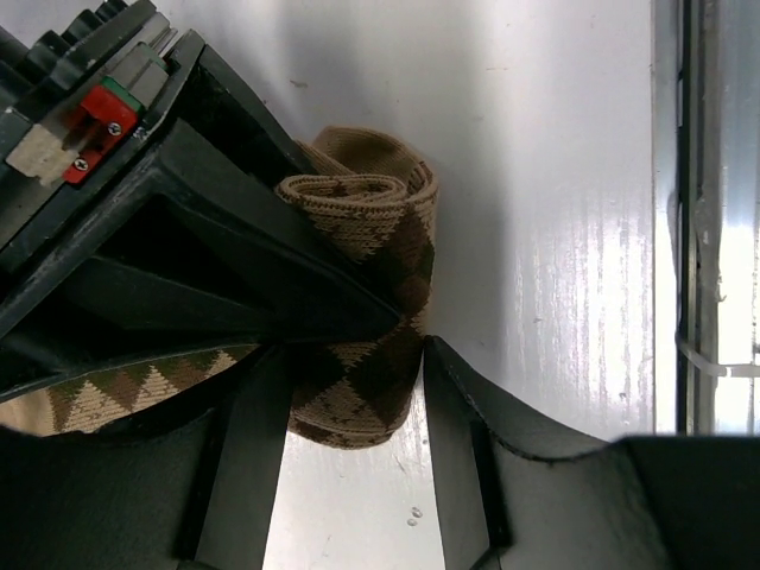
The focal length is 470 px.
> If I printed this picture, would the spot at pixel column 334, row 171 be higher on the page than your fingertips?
yes
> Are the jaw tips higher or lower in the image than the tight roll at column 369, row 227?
lower
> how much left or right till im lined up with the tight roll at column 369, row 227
right by 4 millimetres
